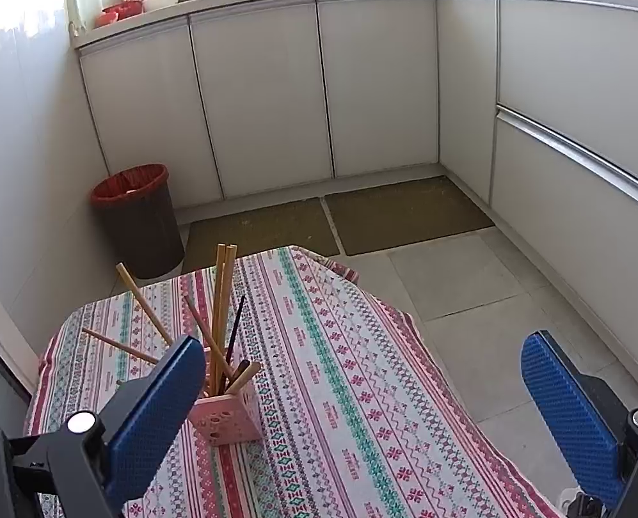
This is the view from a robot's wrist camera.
Query: From the camera's point of view, which is nearer: point (227, 59) or point (536, 62)?
Result: point (536, 62)
Query: I'm trying to figure out if point (632, 128) or point (242, 80) is closer to the camera. Which?
Result: point (632, 128)
Query: Which is nearest the camera out of point (473, 54) and point (615, 185)?
Result: point (615, 185)
Query: distance point (632, 128) and point (242, 80)
Result: 1.078 m
Query: Say the depth of point (440, 28).
Result: 1.092 m
